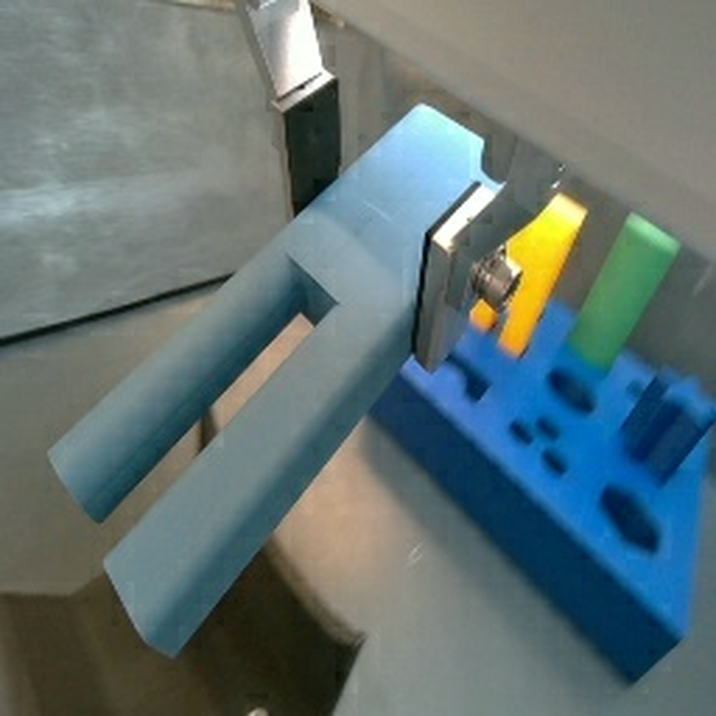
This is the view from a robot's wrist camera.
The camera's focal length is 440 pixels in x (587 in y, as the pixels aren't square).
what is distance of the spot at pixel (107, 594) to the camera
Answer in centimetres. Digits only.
22.6
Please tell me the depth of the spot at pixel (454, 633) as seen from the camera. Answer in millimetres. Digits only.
270
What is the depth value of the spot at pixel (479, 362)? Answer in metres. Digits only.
0.363
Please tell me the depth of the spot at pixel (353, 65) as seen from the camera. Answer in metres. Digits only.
0.572
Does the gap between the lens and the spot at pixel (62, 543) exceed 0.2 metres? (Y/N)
Y
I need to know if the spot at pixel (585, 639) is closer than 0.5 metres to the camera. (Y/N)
Y
